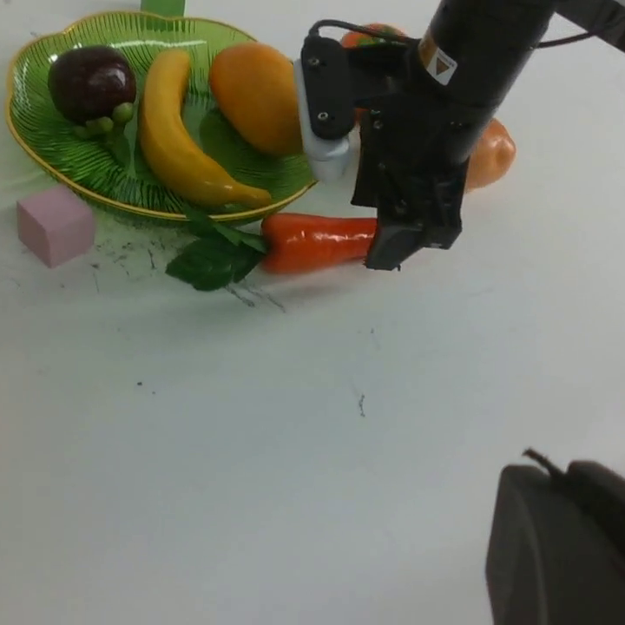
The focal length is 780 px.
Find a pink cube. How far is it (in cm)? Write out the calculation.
Pixel: (54, 213)
Opposite edges: (41, 192), (71, 258)
Span in the image = sqrt((71 - 41)^2 + (258 - 192)^2) = 72 px
True span ≈ 4.5 cm
Depth = focal length * true span / span in the image = 780 * 4.5 / 72 = 48.8 cm
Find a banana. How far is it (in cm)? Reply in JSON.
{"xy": [188, 172], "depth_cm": 53.6}
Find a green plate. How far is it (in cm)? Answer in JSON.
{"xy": [103, 172], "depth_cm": 55.7}
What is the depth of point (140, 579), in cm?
39.6
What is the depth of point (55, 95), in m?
0.563
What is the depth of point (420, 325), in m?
0.533
